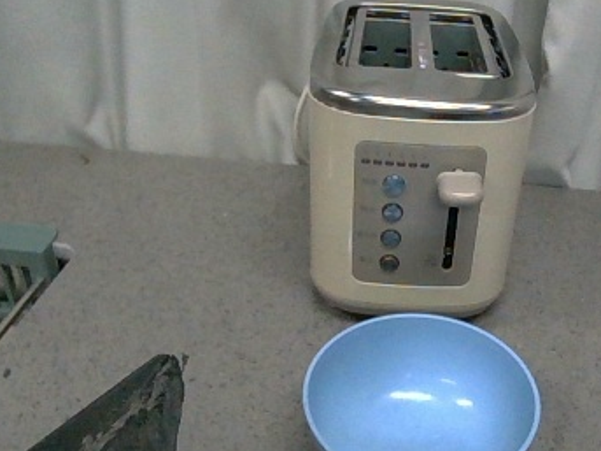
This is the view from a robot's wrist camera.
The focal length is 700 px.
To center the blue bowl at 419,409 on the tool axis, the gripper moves 0.2 cm right and 25.0 cm down.
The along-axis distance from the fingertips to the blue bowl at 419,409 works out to 26.5 cm.
